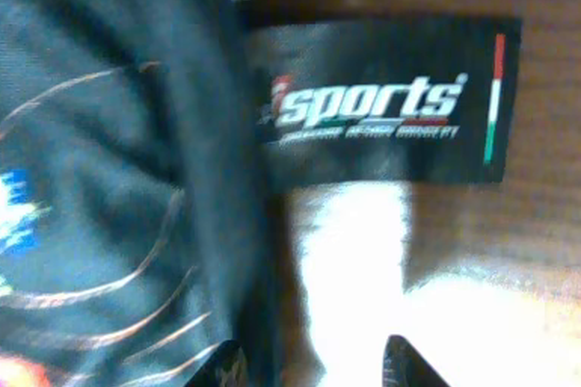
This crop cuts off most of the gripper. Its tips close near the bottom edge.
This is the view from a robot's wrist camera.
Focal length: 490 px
* **the jersey fabric at column 52, row 253 left or right of hand:** left
* **the jersey fabric at column 52, row 253 vertical alignment error from the gripper's centerline, hand camera:** 2cm up
* **distance from camera to the jersey fabric at column 52, row 253:** 9cm
